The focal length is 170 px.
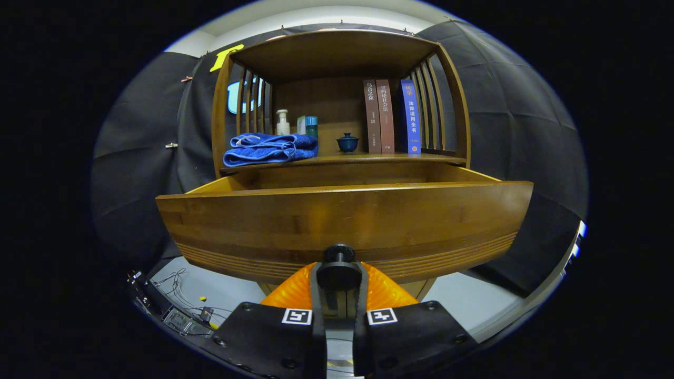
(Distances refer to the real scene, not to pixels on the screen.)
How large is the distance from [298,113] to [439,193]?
0.602m

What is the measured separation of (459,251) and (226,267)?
0.937 feet

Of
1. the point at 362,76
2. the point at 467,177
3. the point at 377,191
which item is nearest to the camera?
the point at 377,191

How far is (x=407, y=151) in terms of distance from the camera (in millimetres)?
437

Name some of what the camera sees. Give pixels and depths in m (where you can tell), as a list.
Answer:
- cabinet (337, 58)
- shelf (368, 158): 0.290 m

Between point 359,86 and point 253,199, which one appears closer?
point 253,199

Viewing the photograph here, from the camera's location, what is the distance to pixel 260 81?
0.430 m

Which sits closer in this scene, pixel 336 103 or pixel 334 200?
pixel 334 200

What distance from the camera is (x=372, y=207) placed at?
0.141 metres

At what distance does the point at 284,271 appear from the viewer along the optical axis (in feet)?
0.529

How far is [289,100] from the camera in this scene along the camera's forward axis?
541mm

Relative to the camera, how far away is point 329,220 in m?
0.145

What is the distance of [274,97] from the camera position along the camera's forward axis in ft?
1.748

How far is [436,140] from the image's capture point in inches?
15.54

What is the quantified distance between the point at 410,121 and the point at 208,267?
561 mm

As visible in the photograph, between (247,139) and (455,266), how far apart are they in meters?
0.444

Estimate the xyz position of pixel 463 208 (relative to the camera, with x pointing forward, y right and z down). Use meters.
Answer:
(0.140, 0.122, 0.014)

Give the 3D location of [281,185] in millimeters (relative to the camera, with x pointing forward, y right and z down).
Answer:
(393, -140, -31)
